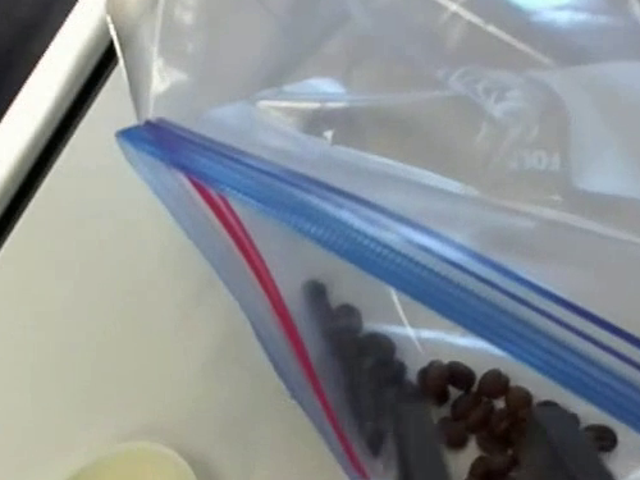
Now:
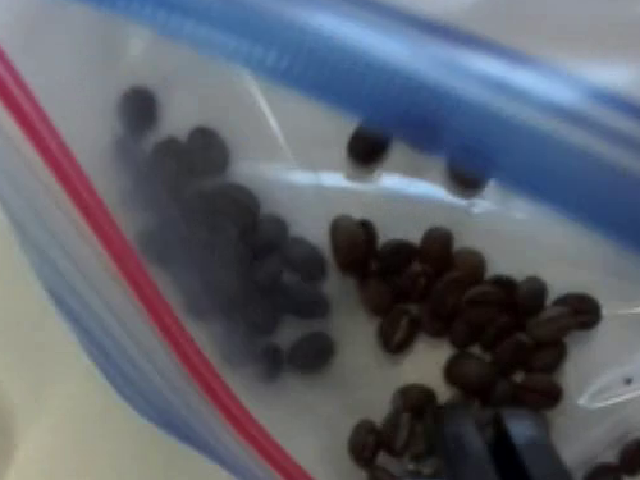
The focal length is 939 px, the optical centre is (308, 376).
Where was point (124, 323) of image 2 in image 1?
[309, 424]
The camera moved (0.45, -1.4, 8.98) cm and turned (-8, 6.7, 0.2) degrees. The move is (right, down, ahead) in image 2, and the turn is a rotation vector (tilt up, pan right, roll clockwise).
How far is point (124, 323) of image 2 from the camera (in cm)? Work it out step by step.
In image 1: (309, 424)
Lens distortion: small
With the camera's turn undone = (309, 424) rotated by (8, -6.7, -0.2) degrees = (198, 293)
Shift in x = 198 - 124 = 74 px
Pixels from centre = 198 - 308 = -110 px
Depth = (focal length * move right - pixels from centre * move ahead) / shift = (939 * 0.45 - (-110) * 8.98) / 74 = (422.55 - (-987.8)) / 74 = 1410.35 / 74 = 19.1 cm
